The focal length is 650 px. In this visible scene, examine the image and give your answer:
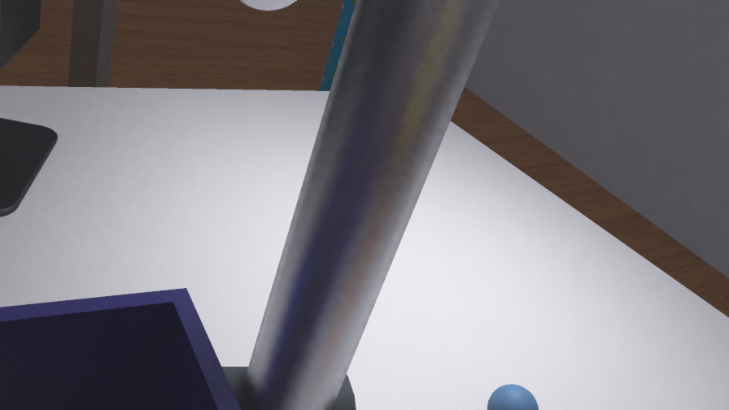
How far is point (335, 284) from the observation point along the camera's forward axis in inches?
13.84

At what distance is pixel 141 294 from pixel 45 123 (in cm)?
66.6

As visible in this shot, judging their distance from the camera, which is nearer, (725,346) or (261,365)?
(261,365)

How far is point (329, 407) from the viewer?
42.4 centimetres

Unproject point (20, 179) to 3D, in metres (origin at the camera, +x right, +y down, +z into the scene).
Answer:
(-0.406, -0.030, 0.764)

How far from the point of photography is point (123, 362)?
1.184ft

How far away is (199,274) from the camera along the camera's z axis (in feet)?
2.381

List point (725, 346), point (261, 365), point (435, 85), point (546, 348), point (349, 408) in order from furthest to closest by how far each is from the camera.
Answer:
1. point (725, 346)
2. point (546, 348)
3. point (349, 408)
4. point (261, 365)
5. point (435, 85)

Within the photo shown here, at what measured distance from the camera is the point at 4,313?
0.313m

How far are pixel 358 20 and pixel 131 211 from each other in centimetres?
57.6

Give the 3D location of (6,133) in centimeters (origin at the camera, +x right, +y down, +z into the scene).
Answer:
(-46.5, -9.4, 83.9)

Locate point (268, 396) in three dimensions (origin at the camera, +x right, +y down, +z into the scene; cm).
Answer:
(-6.0, 12.0, 40.4)

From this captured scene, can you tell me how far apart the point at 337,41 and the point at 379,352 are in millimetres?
1929

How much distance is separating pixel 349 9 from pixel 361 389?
1.962 metres

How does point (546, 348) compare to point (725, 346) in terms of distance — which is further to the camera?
point (725, 346)

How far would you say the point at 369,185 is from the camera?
319mm

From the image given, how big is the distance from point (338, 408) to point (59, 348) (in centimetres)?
18.7

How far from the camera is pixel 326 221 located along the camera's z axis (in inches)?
13.19

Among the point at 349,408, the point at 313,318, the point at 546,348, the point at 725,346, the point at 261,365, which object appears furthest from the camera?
the point at 725,346

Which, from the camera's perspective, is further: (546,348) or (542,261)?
(542,261)

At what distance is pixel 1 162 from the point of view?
0.781 meters

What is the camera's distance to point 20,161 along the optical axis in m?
0.795

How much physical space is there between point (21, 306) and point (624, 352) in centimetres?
73.8
